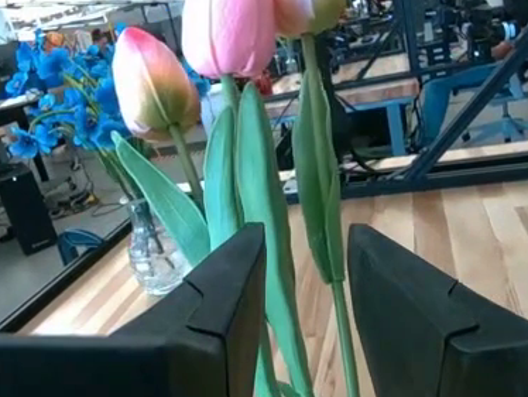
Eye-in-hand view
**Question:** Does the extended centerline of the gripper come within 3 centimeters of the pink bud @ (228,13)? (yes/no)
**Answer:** no

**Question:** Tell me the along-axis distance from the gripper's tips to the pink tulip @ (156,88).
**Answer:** 6.6 centimeters

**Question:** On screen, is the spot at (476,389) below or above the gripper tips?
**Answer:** below

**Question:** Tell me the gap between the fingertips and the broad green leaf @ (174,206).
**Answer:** 7.0 centimeters

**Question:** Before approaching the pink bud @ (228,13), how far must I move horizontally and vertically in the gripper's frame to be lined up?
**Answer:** left by 2.4 centimeters, up by 5.2 centimeters

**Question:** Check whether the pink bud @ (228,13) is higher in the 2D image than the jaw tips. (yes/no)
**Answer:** yes

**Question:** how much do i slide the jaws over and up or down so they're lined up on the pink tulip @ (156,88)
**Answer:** left by 5.1 centimeters, up by 2.6 centimeters

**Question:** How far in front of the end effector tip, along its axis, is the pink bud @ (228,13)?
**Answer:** 5.8 centimeters

